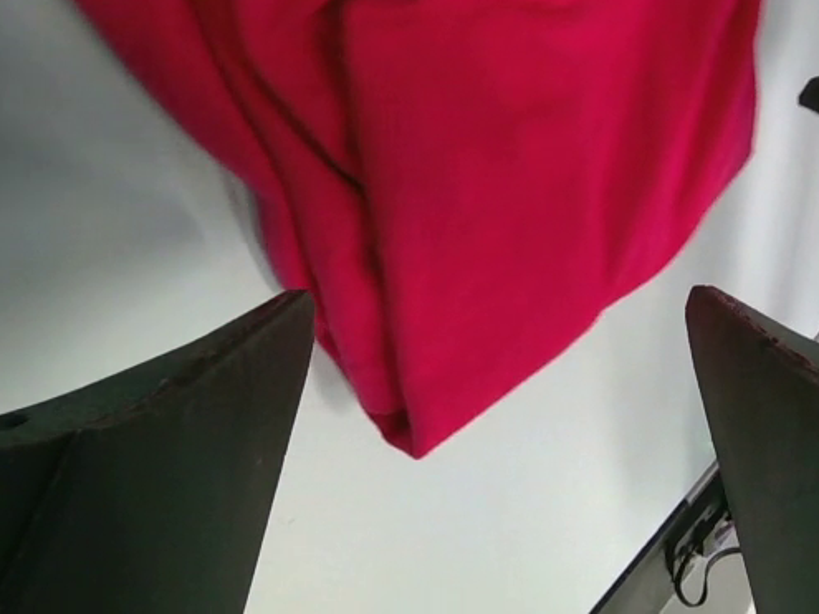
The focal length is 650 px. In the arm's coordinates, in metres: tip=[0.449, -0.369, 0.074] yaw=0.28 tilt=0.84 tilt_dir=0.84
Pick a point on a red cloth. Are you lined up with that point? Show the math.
Red cloth: pixel (460, 38)
Spot straight below the gripper: (430, 258)
Offset right in the picture ≈ 0.015 m
Offset up in the picture ≈ 0.053 m
Picture right, in the arm's axes = (cos(yaw), sin(yaw)) = (cos(0.28), sin(0.28)) = (0.961, 0.276)
Picture up, in the arm's axes = (-sin(yaw), cos(yaw)) = (-0.276, 0.961)
Move = offset right * picture right + offset up * picture up = 0.015 * (0.961, 0.276) + 0.053 * (-0.276, 0.961) = (0.000, 0.055) m
Target = tip + move = (0.449, -0.369) + (0.000, 0.055) = (0.449, -0.314) m
Distance to move = sqrt(0.000^2 + 0.055^2) = 0.055 m
Lined up (within 0.02 m)? 0.055 >= 0.02, so no
